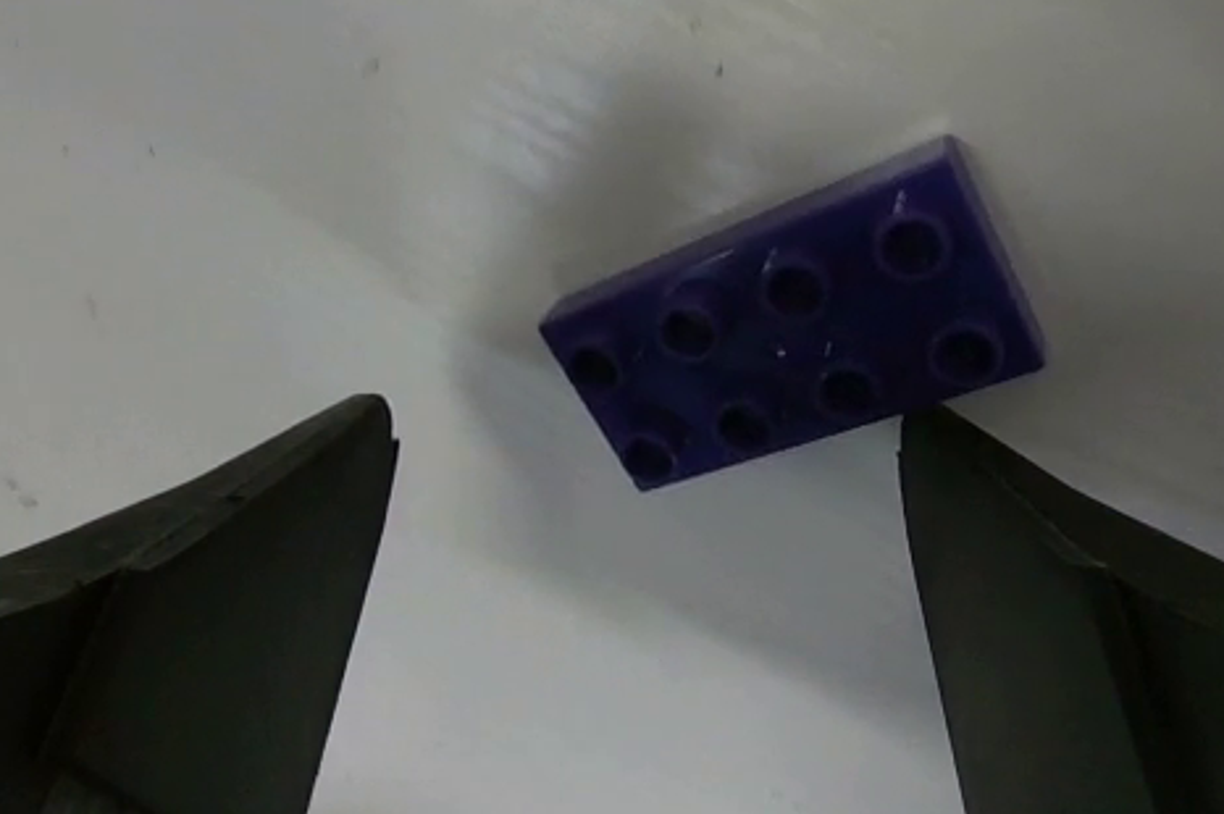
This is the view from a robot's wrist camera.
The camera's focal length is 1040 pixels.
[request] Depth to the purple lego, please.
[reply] 13.1 cm or so.
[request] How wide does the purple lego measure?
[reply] roughly 3.1 cm
